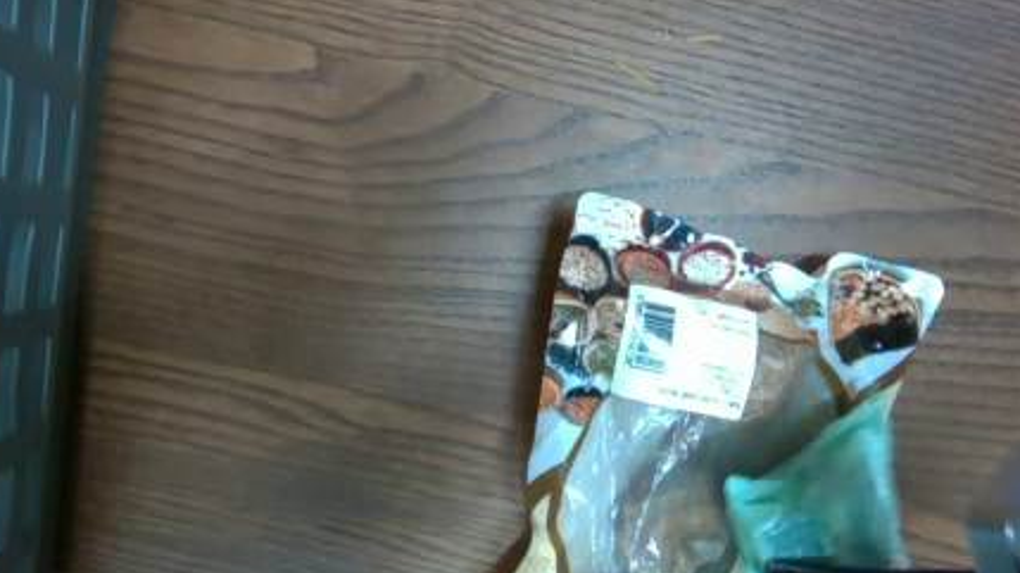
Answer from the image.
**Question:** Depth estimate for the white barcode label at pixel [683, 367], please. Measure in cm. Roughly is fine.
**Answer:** Approximately 28cm.

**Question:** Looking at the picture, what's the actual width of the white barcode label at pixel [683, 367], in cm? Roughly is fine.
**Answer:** Approximately 5cm.

